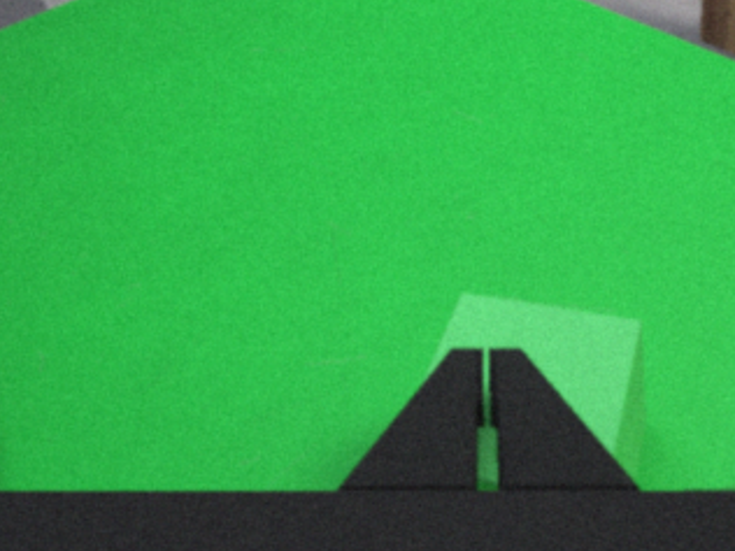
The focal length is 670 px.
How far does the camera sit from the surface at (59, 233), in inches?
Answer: Approx. 15.1 inches
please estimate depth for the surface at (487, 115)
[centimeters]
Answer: Approx. 34.1 centimeters
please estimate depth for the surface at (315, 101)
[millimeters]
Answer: Approx. 402 millimeters
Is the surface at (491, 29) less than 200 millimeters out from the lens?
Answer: Nope
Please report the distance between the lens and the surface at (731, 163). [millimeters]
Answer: Approx. 265 millimeters
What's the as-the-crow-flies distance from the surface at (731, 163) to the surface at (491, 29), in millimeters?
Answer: Approx. 191 millimeters
